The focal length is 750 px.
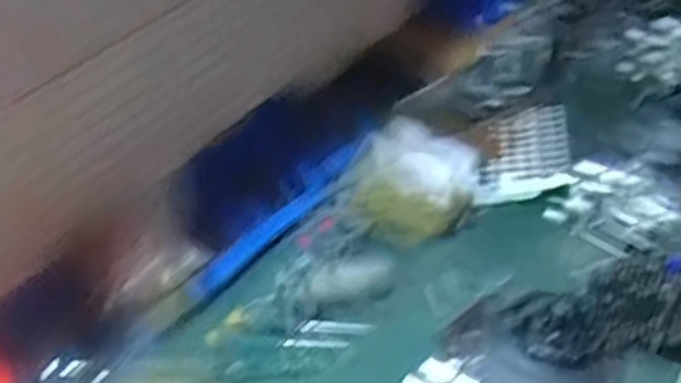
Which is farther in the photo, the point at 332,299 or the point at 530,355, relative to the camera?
the point at 332,299

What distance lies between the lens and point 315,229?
3.764 feet

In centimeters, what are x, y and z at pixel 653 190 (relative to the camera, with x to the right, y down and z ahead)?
(33.6, -0.1, 80.4)

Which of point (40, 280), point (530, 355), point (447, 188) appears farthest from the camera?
point (447, 188)

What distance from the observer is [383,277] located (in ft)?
3.388

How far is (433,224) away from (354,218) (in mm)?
113

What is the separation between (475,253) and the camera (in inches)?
42.70

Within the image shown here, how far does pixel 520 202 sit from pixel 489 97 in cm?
28.5

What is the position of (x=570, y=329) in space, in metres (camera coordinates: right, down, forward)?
(0.175, 0.105, 0.571)

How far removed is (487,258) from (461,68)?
42.4cm

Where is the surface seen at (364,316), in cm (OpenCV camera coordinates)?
(3.2, 16.5, 98.7)

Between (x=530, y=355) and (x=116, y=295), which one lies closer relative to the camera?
(x=530, y=355)

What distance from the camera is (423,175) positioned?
3.500 feet

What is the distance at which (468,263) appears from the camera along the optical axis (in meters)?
1.078

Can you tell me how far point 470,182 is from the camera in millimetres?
1146

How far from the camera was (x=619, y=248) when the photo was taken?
0.837 metres

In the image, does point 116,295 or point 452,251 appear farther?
point 452,251

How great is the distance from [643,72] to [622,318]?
0.405m

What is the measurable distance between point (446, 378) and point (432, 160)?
0.487 meters

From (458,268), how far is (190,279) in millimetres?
373

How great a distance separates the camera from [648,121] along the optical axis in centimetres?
76.6

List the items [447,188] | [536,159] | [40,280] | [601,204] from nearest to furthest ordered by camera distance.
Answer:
[601,204] → [40,280] → [447,188] → [536,159]

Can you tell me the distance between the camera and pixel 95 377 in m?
0.860
